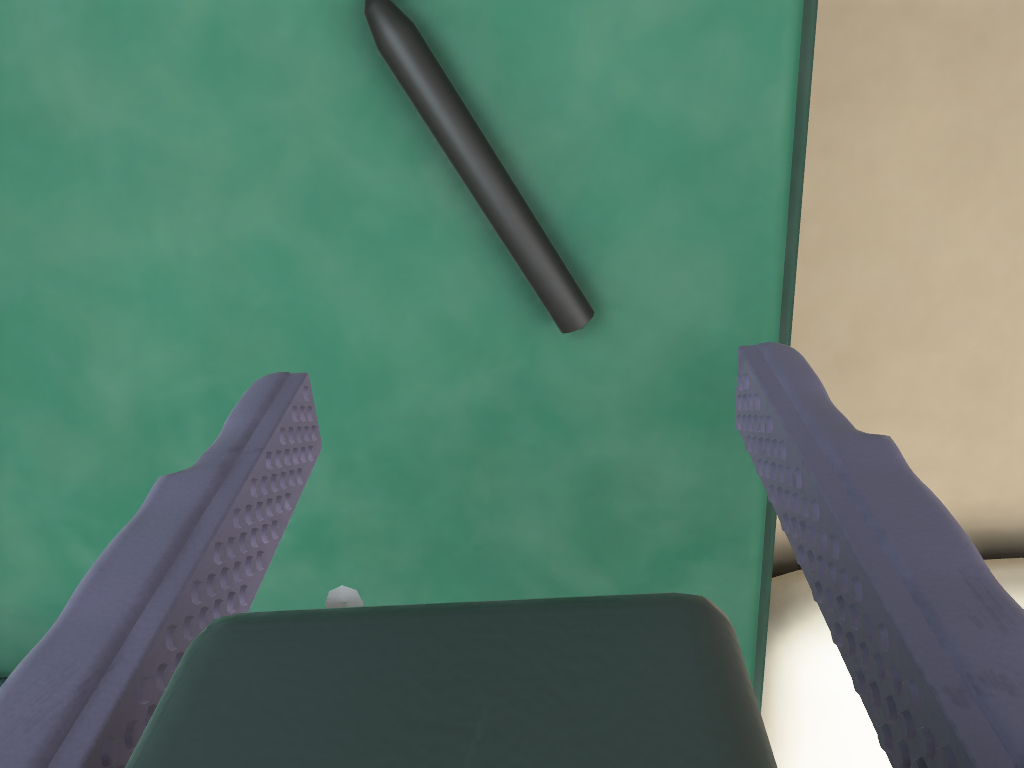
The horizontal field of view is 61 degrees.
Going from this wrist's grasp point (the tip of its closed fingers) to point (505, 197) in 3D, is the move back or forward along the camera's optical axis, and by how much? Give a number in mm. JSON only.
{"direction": "forward", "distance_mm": 154}

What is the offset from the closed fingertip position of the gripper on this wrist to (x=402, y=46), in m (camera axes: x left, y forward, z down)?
(0.040, 0.131, -0.118)

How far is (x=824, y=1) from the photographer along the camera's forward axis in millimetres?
988

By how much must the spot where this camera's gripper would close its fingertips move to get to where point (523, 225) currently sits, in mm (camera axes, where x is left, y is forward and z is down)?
(-2, 158, -62)

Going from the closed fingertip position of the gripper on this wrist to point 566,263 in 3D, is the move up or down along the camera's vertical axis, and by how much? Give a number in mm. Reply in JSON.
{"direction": "up", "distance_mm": 51}

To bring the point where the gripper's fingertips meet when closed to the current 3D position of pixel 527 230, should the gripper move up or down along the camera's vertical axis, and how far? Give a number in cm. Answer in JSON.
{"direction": "up", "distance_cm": 6.0}

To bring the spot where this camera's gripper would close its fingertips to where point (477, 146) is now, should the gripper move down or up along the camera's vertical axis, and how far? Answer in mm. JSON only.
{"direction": "up", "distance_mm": 88}

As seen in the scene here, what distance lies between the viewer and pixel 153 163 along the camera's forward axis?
0.331 metres

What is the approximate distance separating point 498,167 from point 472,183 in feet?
0.037

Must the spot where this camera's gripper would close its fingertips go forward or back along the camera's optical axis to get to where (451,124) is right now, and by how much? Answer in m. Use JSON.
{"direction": "forward", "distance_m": 0.142}

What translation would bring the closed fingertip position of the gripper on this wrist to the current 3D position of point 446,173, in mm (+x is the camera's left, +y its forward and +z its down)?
(27, 165, -83)

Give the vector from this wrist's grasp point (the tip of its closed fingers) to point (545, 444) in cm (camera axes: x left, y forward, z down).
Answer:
(-1.3, 21.6, 2.4)

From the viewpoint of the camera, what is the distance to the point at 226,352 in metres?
0.365

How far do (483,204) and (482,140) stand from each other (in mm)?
23

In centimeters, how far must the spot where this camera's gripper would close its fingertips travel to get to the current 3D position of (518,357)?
19.8

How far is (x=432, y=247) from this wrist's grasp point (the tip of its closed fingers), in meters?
0.189

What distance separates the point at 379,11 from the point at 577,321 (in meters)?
0.133

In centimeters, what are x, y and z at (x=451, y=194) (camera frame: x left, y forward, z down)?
(2.3, 33.7, -7.3)

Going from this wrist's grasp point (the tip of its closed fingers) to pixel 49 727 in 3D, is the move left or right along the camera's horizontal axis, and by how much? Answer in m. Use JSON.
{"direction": "left", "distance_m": 0.048}

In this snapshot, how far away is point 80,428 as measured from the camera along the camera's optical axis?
380 mm
